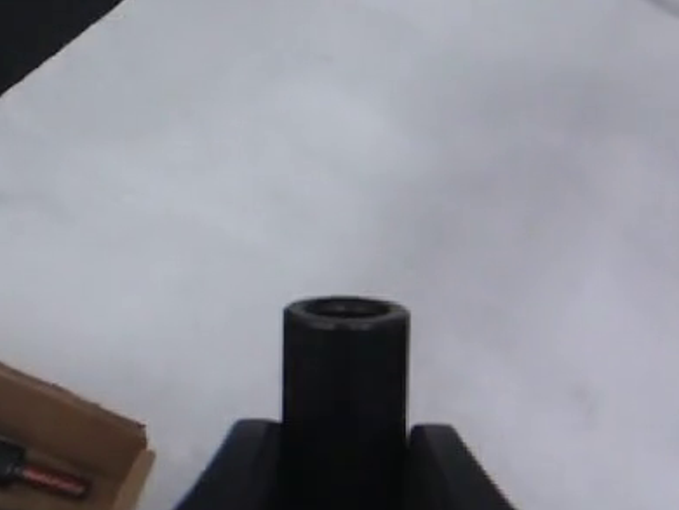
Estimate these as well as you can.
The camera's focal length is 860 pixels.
Which is farther away in this picture, the upright black sleeve near (x=343, y=376) or the point at (x=138, y=453)?
The point at (x=138, y=453)
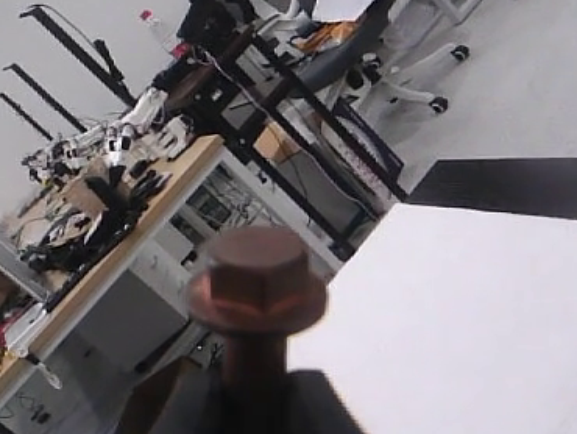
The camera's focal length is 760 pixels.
Which is farther away in this picture, the copper-coloured bolt near (x=251, y=289) or the point at (x=175, y=264)?
The point at (x=175, y=264)
